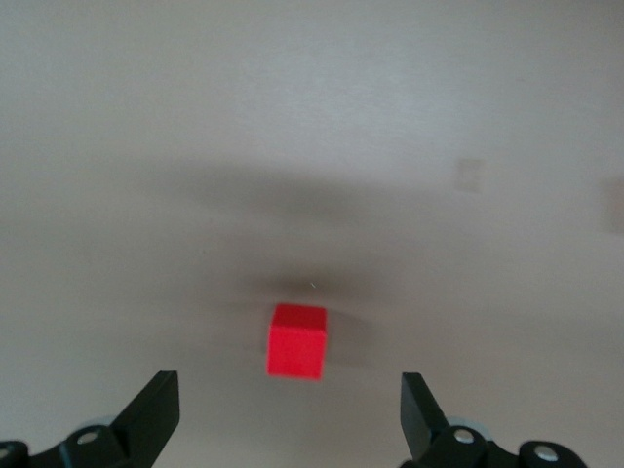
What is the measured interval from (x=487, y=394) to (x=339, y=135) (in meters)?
0.302

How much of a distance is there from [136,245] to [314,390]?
231 millimetres

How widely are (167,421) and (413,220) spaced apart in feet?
0.870

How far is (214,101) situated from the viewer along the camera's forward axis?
323 millimetres

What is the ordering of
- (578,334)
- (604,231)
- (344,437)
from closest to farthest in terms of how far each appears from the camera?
(604,231) → (578,334) → (344,437)

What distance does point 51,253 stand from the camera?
36.4 cm

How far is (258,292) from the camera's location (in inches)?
14.49

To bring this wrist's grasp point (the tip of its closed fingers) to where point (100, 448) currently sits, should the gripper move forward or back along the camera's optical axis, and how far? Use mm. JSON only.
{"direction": "back", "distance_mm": 65}

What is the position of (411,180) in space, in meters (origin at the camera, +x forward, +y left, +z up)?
(0.335, -0.086, 0.051)

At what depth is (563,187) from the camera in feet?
1.091

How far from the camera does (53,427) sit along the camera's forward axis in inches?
16.41

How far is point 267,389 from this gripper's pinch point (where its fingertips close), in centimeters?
25.4

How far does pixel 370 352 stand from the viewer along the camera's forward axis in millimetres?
380

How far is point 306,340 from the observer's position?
0.325 metres

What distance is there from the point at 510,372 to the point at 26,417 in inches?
20.54

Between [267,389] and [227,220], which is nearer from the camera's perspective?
[227,220]

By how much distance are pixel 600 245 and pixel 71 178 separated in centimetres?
49.0

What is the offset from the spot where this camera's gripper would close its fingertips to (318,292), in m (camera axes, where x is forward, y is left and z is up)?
(0.201, -0.014, 0.010)

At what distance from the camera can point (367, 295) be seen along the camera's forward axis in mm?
365

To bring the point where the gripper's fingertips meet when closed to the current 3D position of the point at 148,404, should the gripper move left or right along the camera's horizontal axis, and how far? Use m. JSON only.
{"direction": "left", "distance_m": 0.044}

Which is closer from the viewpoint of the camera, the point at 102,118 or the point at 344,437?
the point at 102,118

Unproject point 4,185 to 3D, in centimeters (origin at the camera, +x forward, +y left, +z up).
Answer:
(34.8, 28.9, 4.9)

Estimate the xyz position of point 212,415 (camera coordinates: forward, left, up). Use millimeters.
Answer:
(406, 111, -192)

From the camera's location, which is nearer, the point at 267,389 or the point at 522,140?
the point at 522,140

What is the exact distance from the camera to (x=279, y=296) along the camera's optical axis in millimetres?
368

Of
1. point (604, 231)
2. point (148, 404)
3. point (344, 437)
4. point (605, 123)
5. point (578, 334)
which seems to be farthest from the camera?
point (344, 437)

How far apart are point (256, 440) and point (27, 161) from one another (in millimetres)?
360
